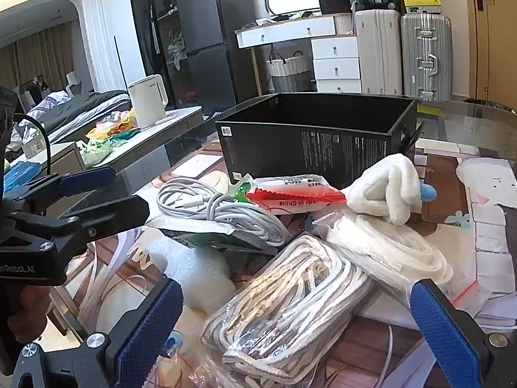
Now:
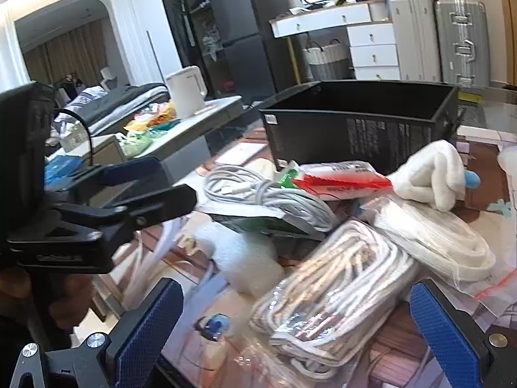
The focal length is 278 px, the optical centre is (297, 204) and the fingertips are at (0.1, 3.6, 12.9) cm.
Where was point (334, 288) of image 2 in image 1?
[287, 304]
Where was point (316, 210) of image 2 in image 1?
[268, 225]
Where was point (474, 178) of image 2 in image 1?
[430, 191]
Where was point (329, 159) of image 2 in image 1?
[283, 173]
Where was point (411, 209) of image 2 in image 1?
[365, 224]
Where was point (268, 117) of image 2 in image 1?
[224, 129]
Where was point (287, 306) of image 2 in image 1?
[239, 323]
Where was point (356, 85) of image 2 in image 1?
[314, 98]
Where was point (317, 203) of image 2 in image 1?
[269, 217]
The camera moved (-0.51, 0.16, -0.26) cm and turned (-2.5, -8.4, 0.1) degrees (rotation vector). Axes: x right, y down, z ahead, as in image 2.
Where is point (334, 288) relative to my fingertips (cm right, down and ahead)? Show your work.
Same point in image 1: (287, 304)
Lens distortion: small
Without the rotation = (287, 304) rotated by (2.5, 8.4, -0.1) degrees = (328, 291)
Shift in x = 328 - 334 = -6 px, too small to triangulate
Estimated depth ≈ 14.4 cm
Right of the camera ≈ 2.0 cm
Down from the camera ≈ 4.5 cm
Offset = (right, down, depth) - fingertips = (2.0, 4.5, 14.4) - (0.1, 3.6, 12.9) = (1.9, 0.9, 1.5) cm
Would the fingertips close on that exact spot? maybe
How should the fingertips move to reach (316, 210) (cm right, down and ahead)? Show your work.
Same point in image 1: (268, 225)
Lens distortion: small
Without the rotation = (268, 225) rotated by (2.5, 8.4, -0.1) degrees = (309, 213)
Shift in x = 309 - 316 = -7 px, too small to triangulate
Estimated depth ≈ 18.2 cm
Right of the camera = (x - centre x) × depth / focal length = (316 - 297) × 18.2 / 278 = 1.2 cm
Down from the camera = (y - centre y) × depth / focal length = (210 - 204) × 18.2 / 278 = 0.4 cm
Offset = (right, down, depth) - fingertips = (1.2, 0.4, 18.2) - (0.1, 3.6, 12.9) = (1.1, -3.2, 5.3) cm
Would the fingertips close on that exact spot? no
